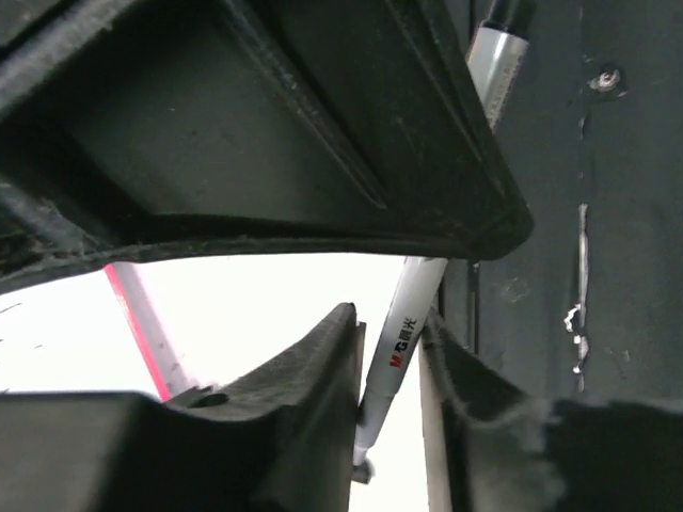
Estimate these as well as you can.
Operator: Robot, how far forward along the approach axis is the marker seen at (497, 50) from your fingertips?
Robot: Looks like 0.8 centimeters.
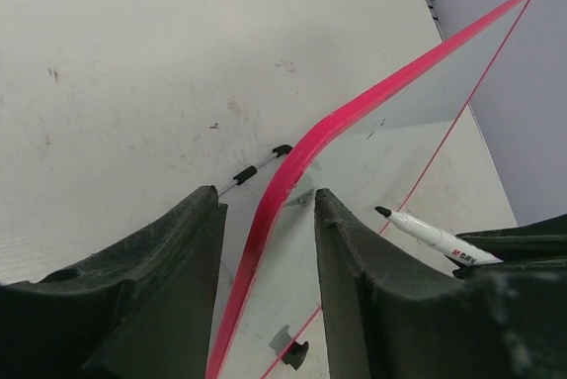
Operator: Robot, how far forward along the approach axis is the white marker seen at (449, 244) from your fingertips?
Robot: Looks like 1.3 centimeters.
